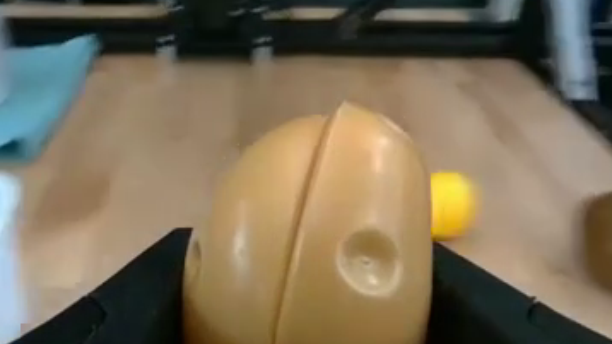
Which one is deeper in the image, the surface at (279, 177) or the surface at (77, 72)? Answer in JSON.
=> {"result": "surface at (77, 72)"}
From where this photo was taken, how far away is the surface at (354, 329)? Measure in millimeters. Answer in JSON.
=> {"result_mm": 74}
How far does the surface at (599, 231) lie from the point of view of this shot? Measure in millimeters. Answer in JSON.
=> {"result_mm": 352}
